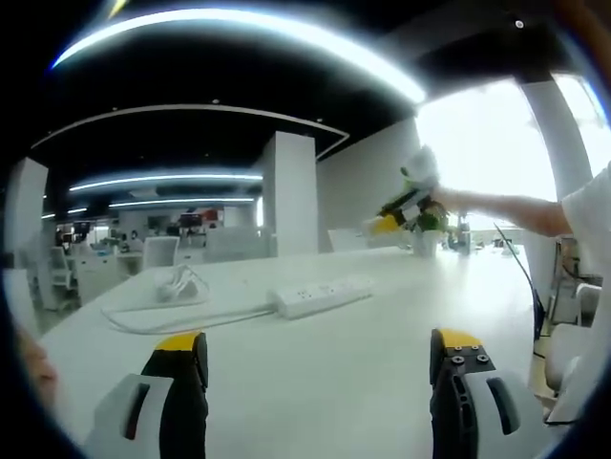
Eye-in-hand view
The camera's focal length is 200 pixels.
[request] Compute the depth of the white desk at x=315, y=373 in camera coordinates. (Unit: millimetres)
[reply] Approximately 158 mm.
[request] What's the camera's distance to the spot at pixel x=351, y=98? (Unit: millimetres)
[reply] Approximately 2146 mm.
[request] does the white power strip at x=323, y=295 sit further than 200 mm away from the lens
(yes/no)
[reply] Yes.
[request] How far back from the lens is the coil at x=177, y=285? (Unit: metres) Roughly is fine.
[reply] Approximately 0.36 m.
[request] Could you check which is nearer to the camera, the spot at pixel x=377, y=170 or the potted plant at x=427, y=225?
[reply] The potted plant at x=427, y=225.
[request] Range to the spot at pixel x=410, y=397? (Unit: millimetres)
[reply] Approximately 108 mm.
